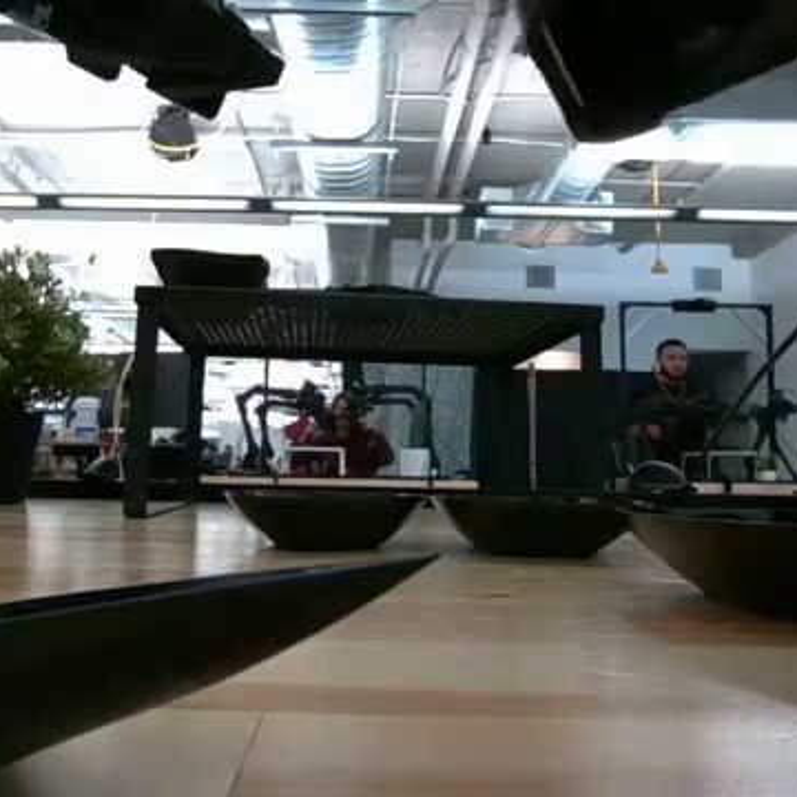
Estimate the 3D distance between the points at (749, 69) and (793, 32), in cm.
0.9
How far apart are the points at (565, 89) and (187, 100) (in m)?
0.312
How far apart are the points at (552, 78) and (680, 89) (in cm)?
2.8
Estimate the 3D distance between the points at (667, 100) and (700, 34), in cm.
1.7
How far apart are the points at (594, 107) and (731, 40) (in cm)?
2.3
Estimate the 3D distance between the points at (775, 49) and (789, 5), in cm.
1.1
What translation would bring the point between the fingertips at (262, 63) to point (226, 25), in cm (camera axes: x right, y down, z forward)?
-1.3, -0.9, -1.4
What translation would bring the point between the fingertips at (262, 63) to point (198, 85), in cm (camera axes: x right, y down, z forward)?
-3.3, -0.2, 2.7
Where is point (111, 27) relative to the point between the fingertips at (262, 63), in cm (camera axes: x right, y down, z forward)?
-6.1, -1.0, -0.9
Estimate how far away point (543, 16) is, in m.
0.105
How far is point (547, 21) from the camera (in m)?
0.106
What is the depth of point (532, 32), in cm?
10.8
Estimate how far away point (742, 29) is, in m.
0.119
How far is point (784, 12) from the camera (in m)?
0.117
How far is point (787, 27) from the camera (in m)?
0.120
